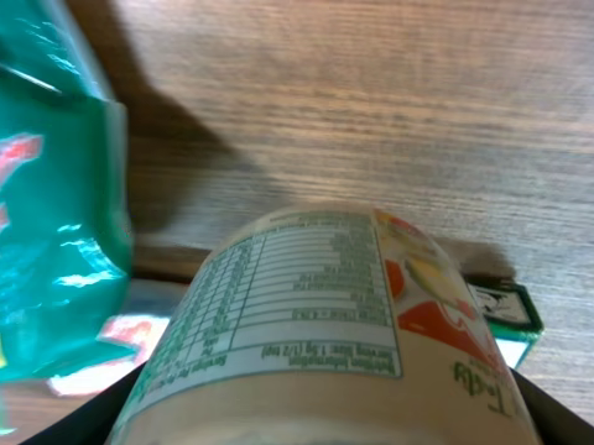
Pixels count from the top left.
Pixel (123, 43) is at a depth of 13.4 centimeters.
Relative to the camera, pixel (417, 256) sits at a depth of 8.1 centimeters.
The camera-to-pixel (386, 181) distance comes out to 15.0 centimeters.
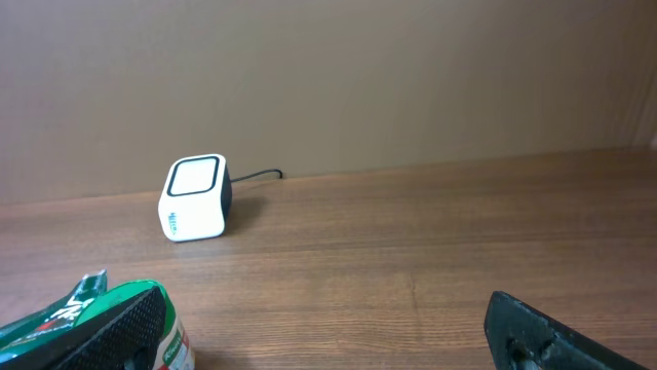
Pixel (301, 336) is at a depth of 31.3 centimeters.
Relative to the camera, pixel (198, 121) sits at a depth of 60.7 centimeters.
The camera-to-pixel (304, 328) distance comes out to 32.2 centimeters.
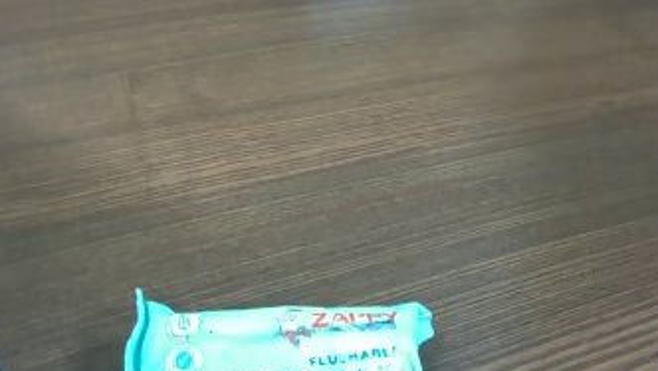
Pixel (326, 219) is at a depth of 32.1 centimeters.
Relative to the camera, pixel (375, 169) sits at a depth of 34.8 centimeters.
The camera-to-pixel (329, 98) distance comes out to 38.5 centimeters.
